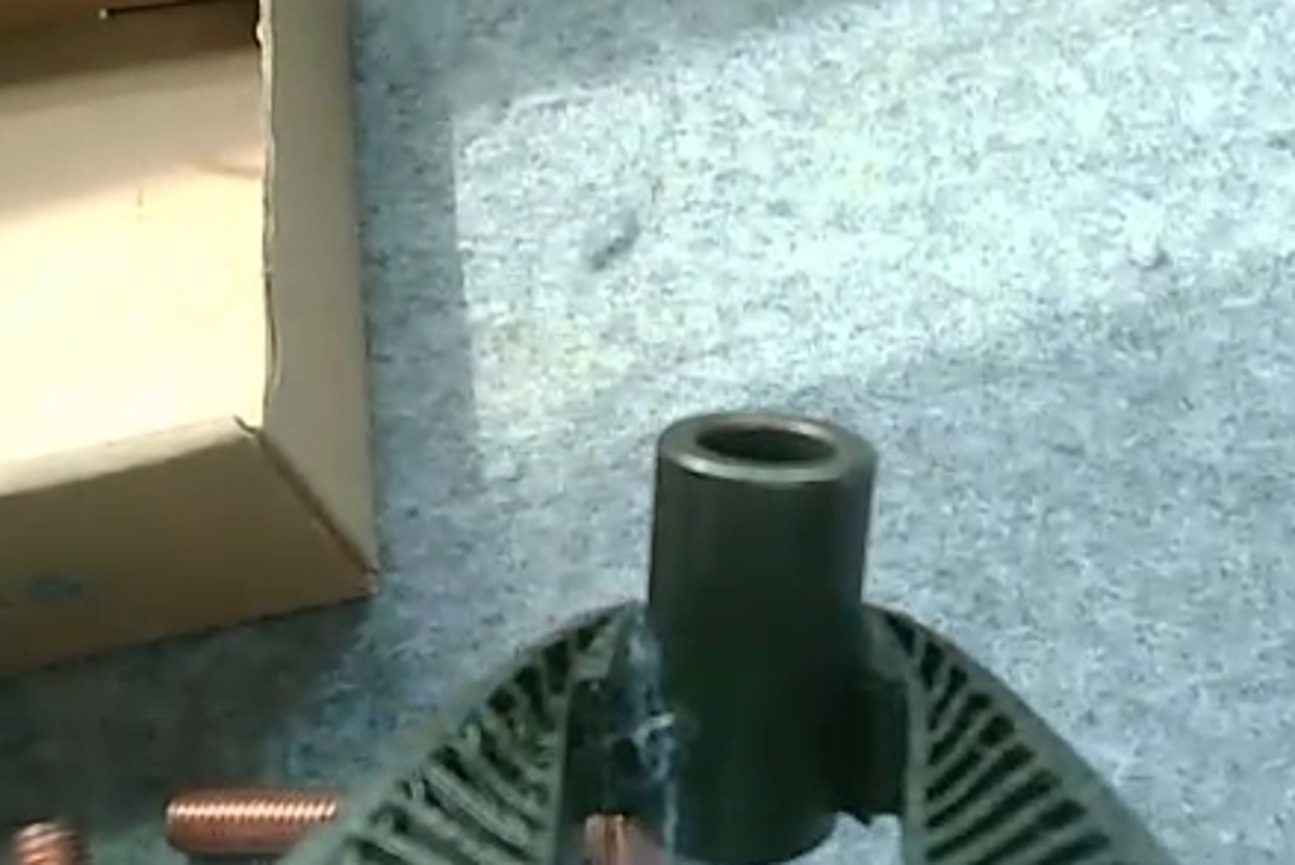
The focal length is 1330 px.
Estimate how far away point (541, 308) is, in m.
0.246
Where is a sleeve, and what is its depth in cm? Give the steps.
Pixel: (765, 624)
Opposite edges: (755, 414), (774, 862)
Apparent size = √((774 − 755)² + (862 − 414)²) = 448 px
Physical size ≈ 4.0 cm
Distance = focal length × physical size ÷ apparent size = 1330 × 4.0 ÷ 448 = 11.9 cm
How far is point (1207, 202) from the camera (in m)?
0.255
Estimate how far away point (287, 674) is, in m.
0.211
